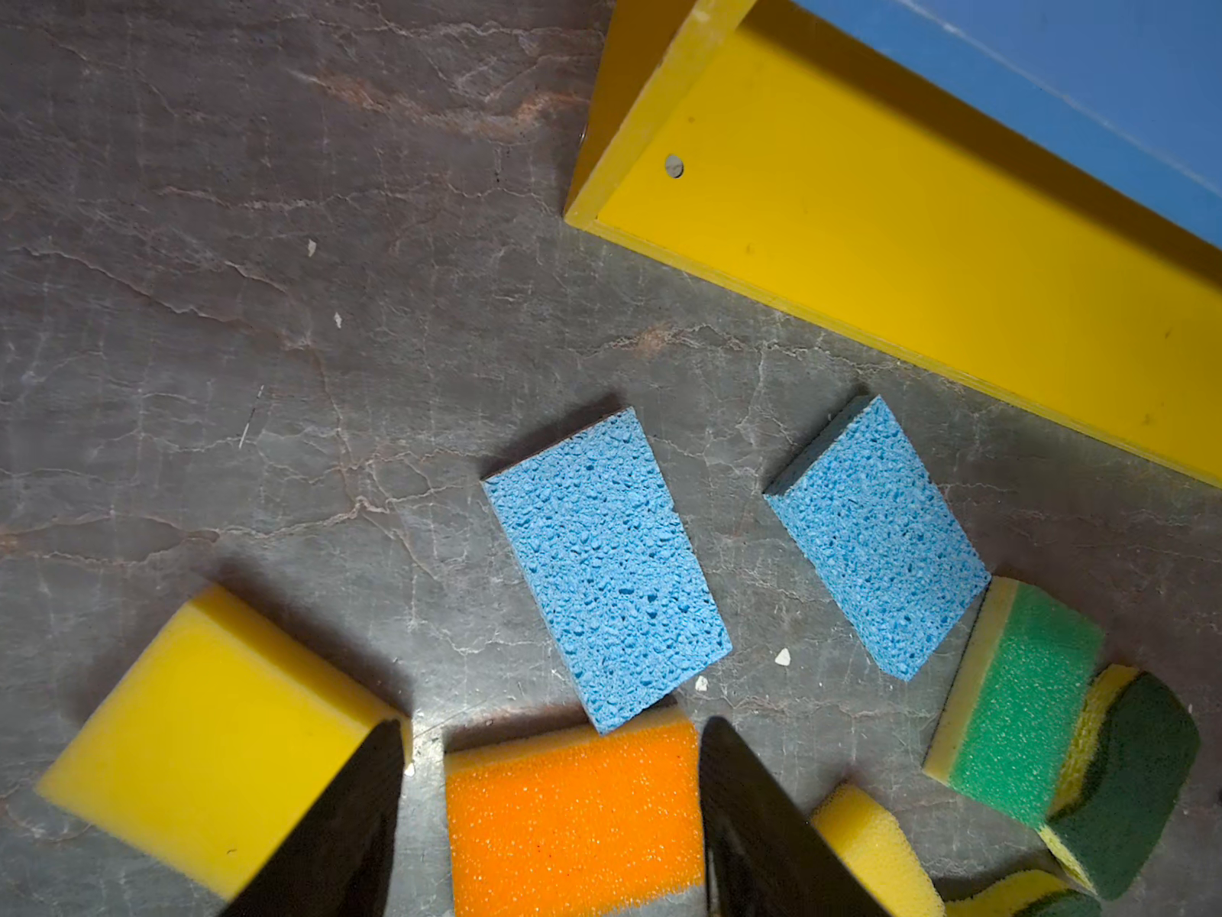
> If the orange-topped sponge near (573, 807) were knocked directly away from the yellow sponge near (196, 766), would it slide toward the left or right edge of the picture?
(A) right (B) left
A
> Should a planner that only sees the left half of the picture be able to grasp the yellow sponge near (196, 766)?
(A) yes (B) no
A
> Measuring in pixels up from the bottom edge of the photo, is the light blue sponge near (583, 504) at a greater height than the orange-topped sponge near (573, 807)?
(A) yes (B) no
A
